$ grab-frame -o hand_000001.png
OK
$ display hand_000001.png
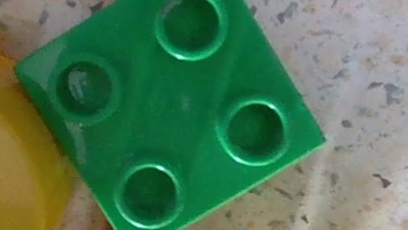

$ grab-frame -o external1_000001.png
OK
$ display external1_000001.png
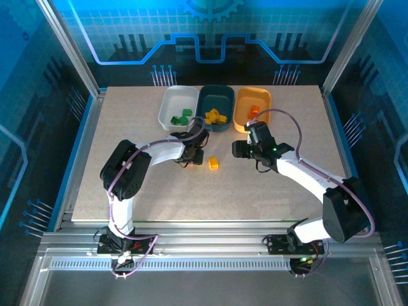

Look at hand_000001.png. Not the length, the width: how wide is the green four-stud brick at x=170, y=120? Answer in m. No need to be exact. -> approx. 0.03 metres
